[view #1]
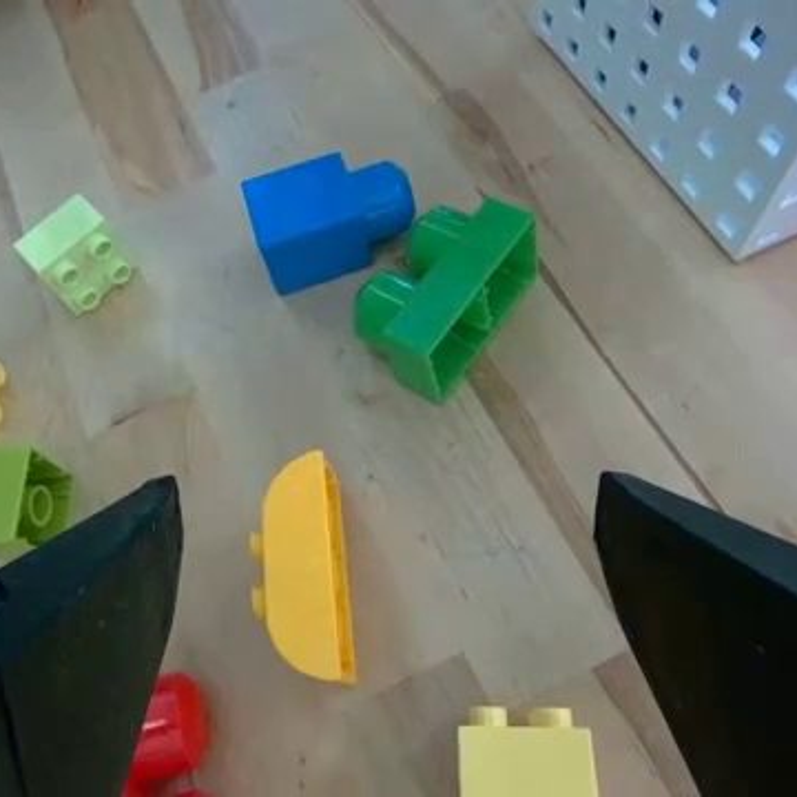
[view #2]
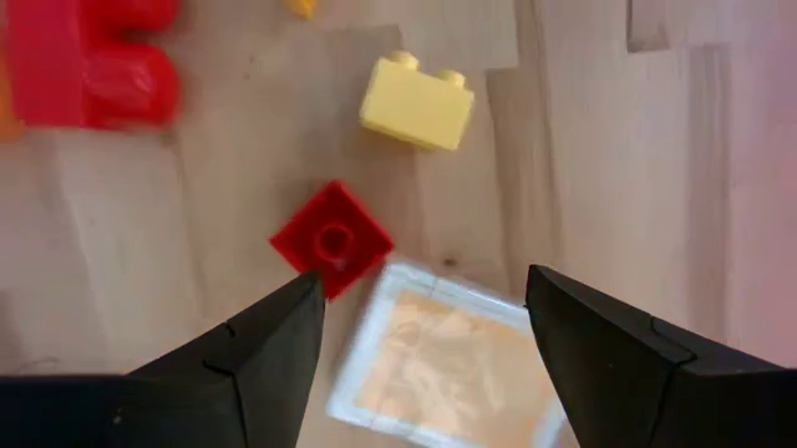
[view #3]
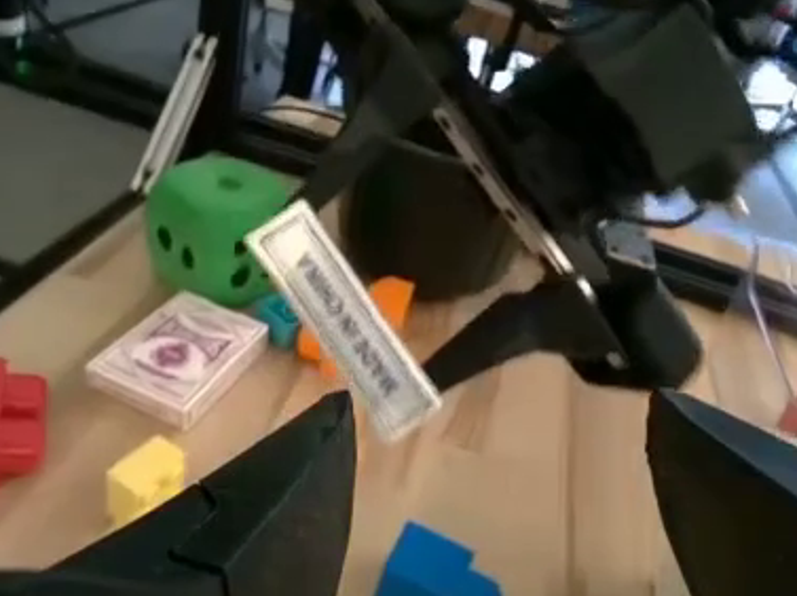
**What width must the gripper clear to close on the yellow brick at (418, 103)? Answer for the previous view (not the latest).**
0.9in

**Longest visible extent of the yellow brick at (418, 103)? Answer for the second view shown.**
1.3in

